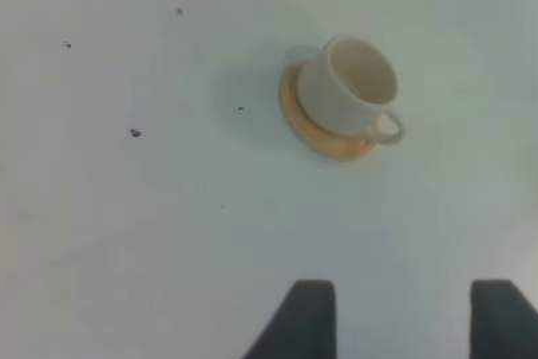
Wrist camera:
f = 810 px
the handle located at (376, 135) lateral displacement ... Left: 9 millimeters
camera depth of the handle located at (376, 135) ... 508 millimeters
